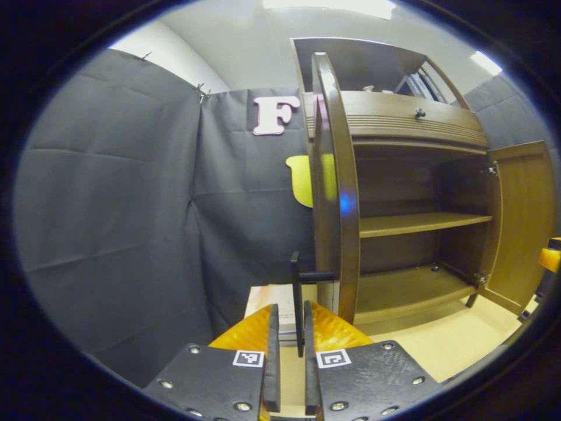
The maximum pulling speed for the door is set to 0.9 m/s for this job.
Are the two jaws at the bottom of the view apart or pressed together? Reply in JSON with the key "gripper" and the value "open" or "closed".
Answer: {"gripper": "open"}
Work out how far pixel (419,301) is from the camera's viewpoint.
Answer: 41.0 centimetres
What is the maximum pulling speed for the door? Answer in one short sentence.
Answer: The maximum pulling speed is 0.9 m/s.
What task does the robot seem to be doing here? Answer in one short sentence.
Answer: It seems to be moving a cabinet door by its handle.
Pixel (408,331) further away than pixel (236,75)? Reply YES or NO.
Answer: NO
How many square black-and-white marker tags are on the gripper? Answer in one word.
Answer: Two
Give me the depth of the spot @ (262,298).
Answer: 60.8 centimetres
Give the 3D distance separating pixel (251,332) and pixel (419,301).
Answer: 61.8 centimetres
